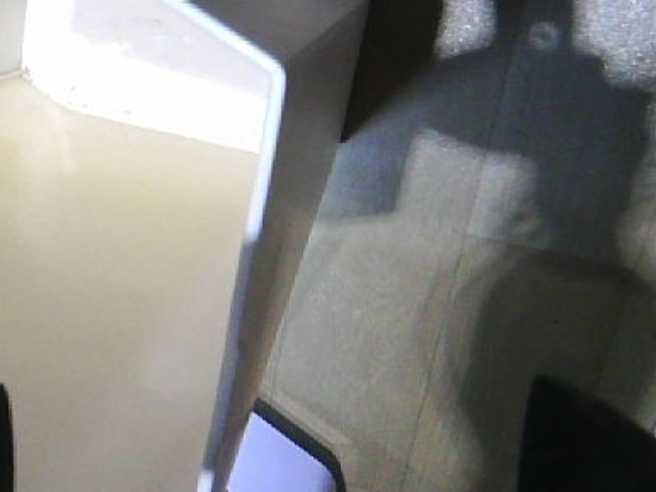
distance camera the point at (12,60)

The depth is 0.645 metres.

So which is further, the point at (28,470) or the point at (322,210)?

The point at (322,210) is farther.

Give the depth of the point at (360,491) relative to the camera.

Somewhere near 0.851 metres.

